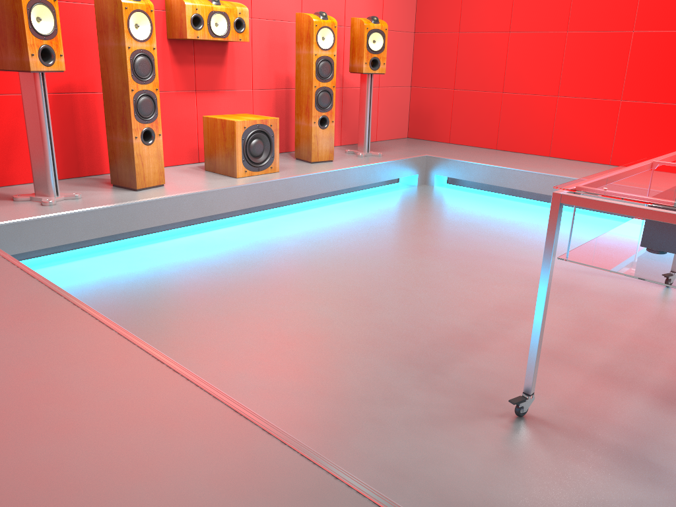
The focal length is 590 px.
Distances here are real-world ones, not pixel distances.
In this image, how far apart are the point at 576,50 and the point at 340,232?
265cm

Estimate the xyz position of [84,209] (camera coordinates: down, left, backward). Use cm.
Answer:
(-22, 124, -287)

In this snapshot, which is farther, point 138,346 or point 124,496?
point 138,346

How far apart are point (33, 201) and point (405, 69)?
377cm

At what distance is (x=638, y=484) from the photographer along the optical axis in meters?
1.47

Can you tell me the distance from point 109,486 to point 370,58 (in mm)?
3982

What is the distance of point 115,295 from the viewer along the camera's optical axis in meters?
2.51

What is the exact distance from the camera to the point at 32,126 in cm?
292

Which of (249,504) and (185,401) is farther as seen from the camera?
(185,401)

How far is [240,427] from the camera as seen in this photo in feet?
4.03

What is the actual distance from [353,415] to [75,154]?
268 centimetres

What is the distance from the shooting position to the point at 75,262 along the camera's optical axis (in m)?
2.89

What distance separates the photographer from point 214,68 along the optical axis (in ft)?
13.5

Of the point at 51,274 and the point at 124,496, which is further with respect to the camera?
the point at 51,274

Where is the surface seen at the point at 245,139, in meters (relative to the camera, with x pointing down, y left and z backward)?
(-0.72, 0.59, -3.69)

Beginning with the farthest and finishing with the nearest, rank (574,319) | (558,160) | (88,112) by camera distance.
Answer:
(558,160)
(88,112)
(574,319)

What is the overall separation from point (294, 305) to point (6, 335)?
1.13 metres

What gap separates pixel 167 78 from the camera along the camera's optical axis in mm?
3868

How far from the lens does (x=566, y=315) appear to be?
2.45 meters

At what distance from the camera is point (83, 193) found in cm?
320

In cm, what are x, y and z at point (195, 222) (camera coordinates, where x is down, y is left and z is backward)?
(-19, 87, -359)

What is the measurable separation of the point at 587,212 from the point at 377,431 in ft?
10.3

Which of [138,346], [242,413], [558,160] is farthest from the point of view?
[558,160]
